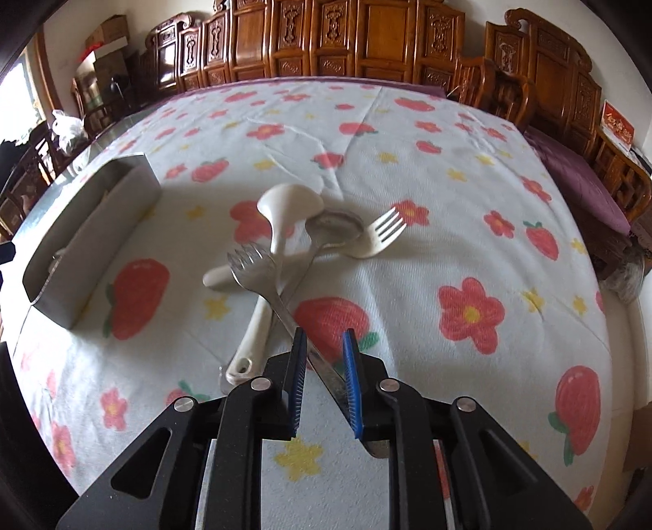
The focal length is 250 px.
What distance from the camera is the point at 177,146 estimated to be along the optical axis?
12.53 inches

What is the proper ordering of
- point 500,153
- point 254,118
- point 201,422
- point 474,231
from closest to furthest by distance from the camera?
point 201,422, point 474,231, point 500,153, point 254,118

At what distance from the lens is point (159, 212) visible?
0.734 feet

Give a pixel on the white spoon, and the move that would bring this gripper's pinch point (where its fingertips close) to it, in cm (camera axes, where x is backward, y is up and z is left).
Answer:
[281, 216], offset (-4.2, 7.8, 3.1)

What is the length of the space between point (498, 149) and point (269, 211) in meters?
0.365

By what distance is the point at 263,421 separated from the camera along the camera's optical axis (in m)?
0.065

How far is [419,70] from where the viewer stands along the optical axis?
76.7cm

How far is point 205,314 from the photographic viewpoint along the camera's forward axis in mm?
158

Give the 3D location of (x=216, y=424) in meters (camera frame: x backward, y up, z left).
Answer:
(-0.065, -0.048, 0.034)

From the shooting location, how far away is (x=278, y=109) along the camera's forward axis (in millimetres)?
363

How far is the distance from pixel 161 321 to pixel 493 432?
0.199 metres

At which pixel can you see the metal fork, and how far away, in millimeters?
[255,265], 154 millimeters

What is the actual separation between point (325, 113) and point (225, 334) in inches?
13.88

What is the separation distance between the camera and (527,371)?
12.1 centimetres

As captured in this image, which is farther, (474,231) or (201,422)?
(474,231)

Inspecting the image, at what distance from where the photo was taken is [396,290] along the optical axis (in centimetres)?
16.2

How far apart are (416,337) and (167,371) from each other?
16.3cm

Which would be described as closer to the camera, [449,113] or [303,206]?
[303,206]

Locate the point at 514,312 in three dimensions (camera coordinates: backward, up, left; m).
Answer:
(-0.146, -0.027, -0.141)
